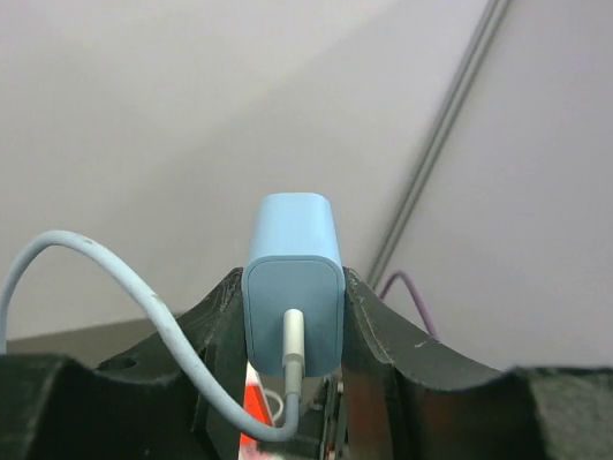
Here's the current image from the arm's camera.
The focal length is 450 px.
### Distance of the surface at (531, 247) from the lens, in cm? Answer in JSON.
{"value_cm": 85.8}

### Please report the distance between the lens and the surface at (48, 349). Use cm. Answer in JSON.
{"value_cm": 77.5}

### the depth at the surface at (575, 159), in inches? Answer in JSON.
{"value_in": 30.8}

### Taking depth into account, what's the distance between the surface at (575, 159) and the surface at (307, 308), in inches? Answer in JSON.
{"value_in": 32.2}

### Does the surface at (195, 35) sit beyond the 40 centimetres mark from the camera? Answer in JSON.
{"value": true}

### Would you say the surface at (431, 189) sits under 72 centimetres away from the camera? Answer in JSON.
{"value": false}

